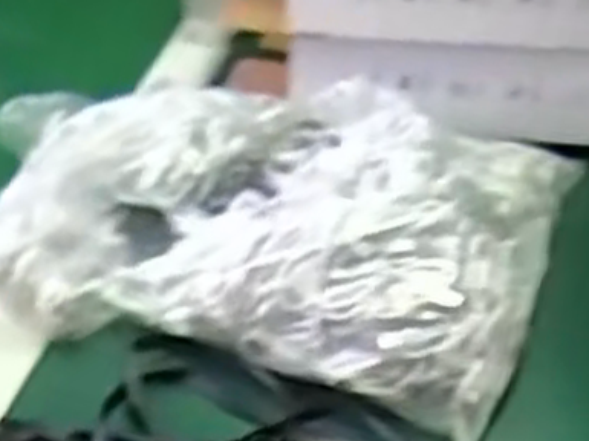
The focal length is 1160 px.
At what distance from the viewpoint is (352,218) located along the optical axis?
55.2cm

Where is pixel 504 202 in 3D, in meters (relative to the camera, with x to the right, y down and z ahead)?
(0.104, -0.008, 0.586)

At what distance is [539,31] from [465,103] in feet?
0.219

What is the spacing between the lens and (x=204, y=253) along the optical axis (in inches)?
22.36

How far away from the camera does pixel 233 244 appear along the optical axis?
56.7cm

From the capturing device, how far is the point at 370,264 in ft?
1.764

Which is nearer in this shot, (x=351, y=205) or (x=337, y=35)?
(x=351, y=205)

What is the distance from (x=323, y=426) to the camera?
51.3cm

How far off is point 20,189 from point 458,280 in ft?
0.722

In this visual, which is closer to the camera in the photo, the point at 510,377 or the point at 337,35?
the point at 510,377

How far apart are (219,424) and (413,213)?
5.26 inches

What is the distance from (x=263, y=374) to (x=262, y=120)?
0.165m

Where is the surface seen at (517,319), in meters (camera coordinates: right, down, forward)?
(0.105, 0.047, 0.550)

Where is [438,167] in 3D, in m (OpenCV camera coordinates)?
(0.073, -0.026, 0.595)

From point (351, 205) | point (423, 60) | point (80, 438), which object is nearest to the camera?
point (80, 438)

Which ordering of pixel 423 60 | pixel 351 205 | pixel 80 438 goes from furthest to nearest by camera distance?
pixel 423 60 → pixel 351 205 → pixel 80 438

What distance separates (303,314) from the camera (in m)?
0.535

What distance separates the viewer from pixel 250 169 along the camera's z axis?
0.640 metres

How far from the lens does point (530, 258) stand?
22.39 inches

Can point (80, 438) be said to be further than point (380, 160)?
No

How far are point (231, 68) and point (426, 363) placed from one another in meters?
0.344

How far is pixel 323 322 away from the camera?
1.755ft

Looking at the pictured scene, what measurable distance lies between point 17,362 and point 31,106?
170 millimetres
